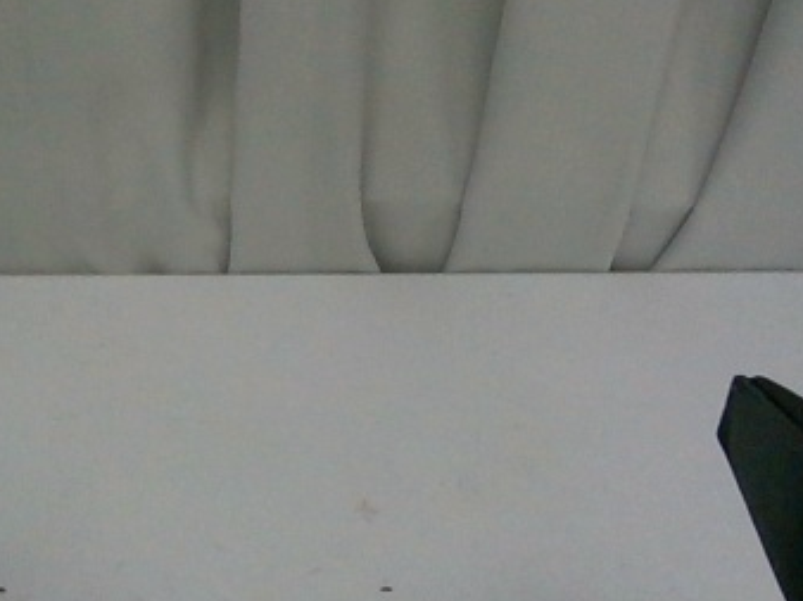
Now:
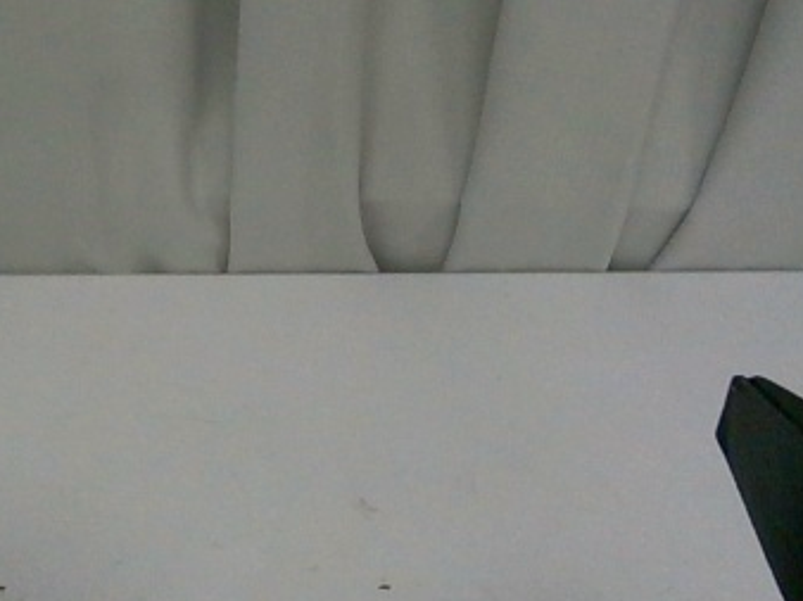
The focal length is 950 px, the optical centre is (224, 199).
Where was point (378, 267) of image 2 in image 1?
[380, 267]
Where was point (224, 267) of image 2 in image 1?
[225, 267]
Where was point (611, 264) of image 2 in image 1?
[614, 265]
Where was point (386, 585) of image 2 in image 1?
[387, 587]
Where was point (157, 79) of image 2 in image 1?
[159, 79]
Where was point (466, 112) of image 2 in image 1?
[468, 113]
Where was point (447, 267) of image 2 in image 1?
[449, 267]
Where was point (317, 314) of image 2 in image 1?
[318, 315]
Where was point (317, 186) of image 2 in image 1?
[318, 186]
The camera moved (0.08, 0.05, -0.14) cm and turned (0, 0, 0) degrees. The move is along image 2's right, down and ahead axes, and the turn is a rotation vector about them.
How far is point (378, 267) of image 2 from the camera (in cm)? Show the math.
In image 1: (380, 267)
Lens distortion: small
Without the rotation = (380, 267) rotated by (0, 0, 0) degrees = (380, 267)
Disparity in x = 380 - 378 = 2 px, too small to triangulate
Depth by eye: about 57.6 cm
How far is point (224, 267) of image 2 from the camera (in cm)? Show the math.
In image 1: (225, 267)
Lens distortion: small
Without the rotation = (225, 267) rotated by (0, 0, 0) degrees = (225, 267)
Disparity in x = 225 - 224 = 1 px, too small to triangulate
Depth by eye: about 57.5 cm
